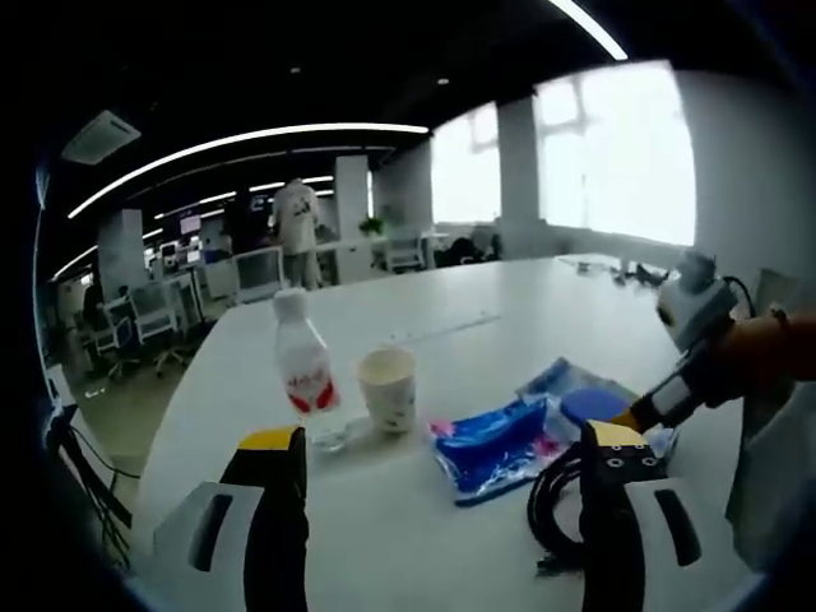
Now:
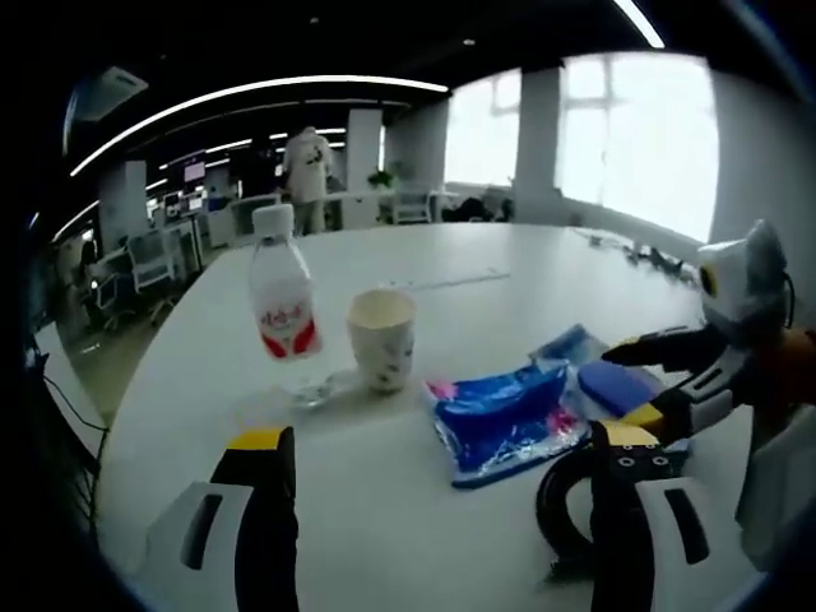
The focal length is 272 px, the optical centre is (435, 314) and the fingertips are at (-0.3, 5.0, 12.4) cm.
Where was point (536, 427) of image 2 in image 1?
[524, 452]
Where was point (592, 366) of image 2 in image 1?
[574, 394]
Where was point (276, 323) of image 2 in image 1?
[300, 385]
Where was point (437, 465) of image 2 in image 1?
[440, 492]
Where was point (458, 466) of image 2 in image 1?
[458, 488]
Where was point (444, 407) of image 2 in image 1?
[443, 442]
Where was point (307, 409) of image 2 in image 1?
[329, 453]
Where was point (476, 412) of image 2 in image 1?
[471, 444]
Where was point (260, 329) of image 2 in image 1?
[287, 390]
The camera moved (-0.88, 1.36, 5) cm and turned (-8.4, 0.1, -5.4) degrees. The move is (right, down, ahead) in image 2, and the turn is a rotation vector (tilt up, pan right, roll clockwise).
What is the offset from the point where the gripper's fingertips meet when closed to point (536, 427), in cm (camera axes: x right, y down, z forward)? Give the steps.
Same point in image 1: (524, 452)
Lens distortion: significant, but it mostly cancels in the depth
With the camera's turn undone = (524, 452) rotated by (8.4, -0.1, 5.4) degrees = (507, 412)
Disparity in x = 507 - 536 = -29 px
Pixels from centre = 507 - 435 = 72 px
Depth = (focal length * move right - pixels from centre * move ahead) / disparity = (272 * (-0.88) - 72 * 5) / (-29) = (-239.36 - 360) / (-29) = -599.36 / (-29) = 20.7 cm
Right of the camera ≈ 8.7 cm
Down from the camera ≈ 9.7 cm
Offset = (right, down, depth) - fingertips = (8.7, 9.7, 20.7) - (-0.3, 5.0, 12.4) = (9.0, 4.7, 8.3) cm
Between the fingers? no
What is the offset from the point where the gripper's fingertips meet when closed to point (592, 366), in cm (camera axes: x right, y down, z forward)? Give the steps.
Same point in image 1: (574, 394)
Lens distortion: too large to triangulate
Estimated depth ≈ 27.6 cm
Right of the camera ≈ 18.4 cm
Down from the camera ≈ 6.1 cm
Offset = (right, down, depth) - fingertips = (18.4, 6.1, 27.6) - (-0.3, 5.0, 12.4) = (18.7, 1.1, 15.2) cm
Between the fingers? no
